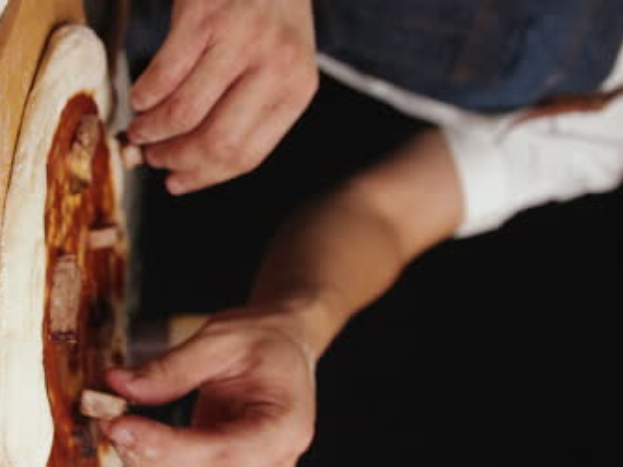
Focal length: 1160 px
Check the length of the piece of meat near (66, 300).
I'd guess 4.2 cm.

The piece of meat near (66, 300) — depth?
Somewhere near 56.8 cm.

